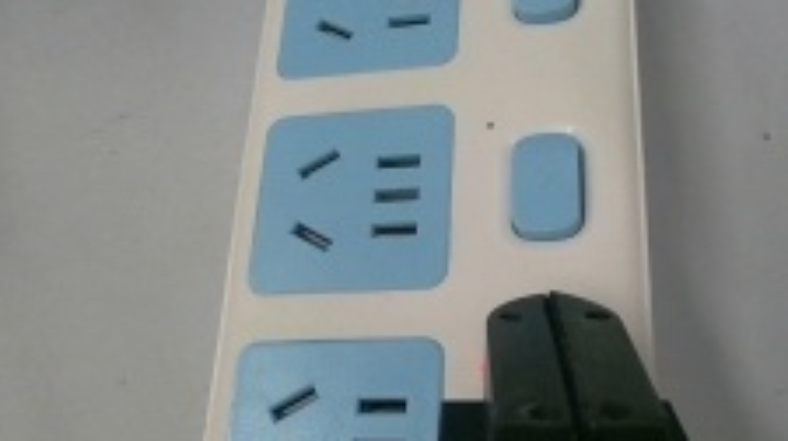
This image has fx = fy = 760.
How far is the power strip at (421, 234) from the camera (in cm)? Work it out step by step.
True size ~ 6.9 cm
Endpoints: (238, 209), (644, 265)
Size in pixels = sqrt((644 - 238)**2 + (265 - 209)**2) = 410 px
Depth = focal length * true size / size in pixels = 760 * 6.9 / 410 = 12.8 cm
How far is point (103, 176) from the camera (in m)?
0.177
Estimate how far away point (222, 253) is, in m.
0.164
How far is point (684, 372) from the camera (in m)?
0.137
